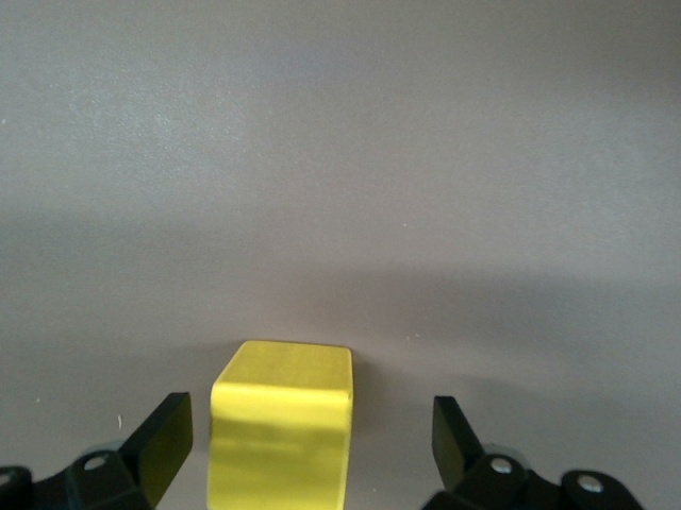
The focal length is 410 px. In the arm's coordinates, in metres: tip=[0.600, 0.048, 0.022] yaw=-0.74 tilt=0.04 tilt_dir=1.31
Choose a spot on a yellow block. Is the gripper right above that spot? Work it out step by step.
Yellow block: at (282, 393)
Spot straight below the gripper: (316, 406)
Error right in the picture: about -0.010 m
Error up in the picture: about 0.014 m
Picture right, in the arm's axes = (cos(yaw), sin(yaw)) = (cos(-0.74), sin(-0.74)) = (0.738, -0.674)
Picture up, in the arm's axes = (-sin(yaw), cos(yaw)) = (0.674, 0.738)
Move = error right * picture right + error up * picture up = -0.010 * (0.738, -0.674) + 0.014 * (0.674, 0.738) = (0.002, 0.017) m
Target = tip + move = (0.600, 0.048) + (0.002, 0.017) = (0.602, 0.065) m
Distance to move = sqrt(0.002^2 + 0.017^2) = 0.017 m
Lined up (within 0.02 m)? 0.017 < 0.02, so yes
